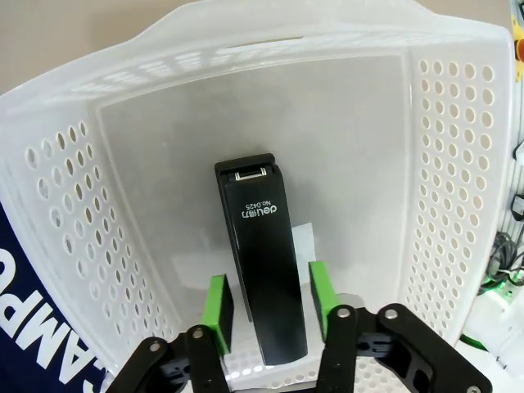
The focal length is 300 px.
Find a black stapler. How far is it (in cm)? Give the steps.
Location: (262, 263)
Edge pixels: (235, 266), (295, 254)
Apparent size = sqrt((295 - 235)**2 + (266 - 254)**2) = 61 px
Real size ~ 3.1 cm
Distance = focal length * real size / apparent size = 300 * 3.1 / 61 = 15.2 cm
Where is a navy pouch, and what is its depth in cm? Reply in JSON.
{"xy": [24, 327], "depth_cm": 13.1}
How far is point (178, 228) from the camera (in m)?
0.175
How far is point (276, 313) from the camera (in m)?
0.159
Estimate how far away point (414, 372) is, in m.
0.079
